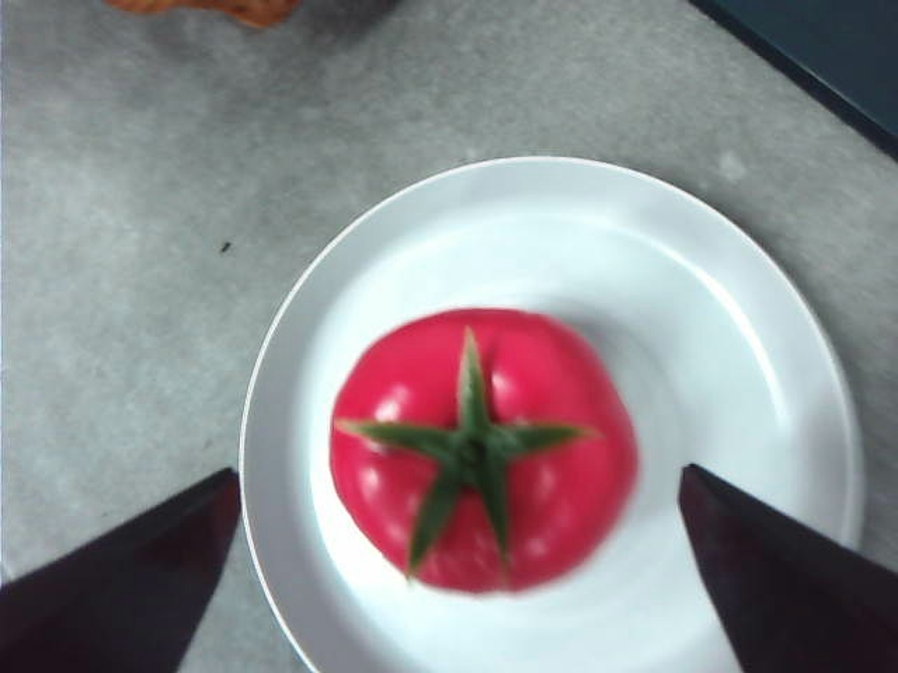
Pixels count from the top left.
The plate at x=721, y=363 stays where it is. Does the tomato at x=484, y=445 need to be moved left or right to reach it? Right.
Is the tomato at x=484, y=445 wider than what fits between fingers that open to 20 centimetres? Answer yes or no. No.
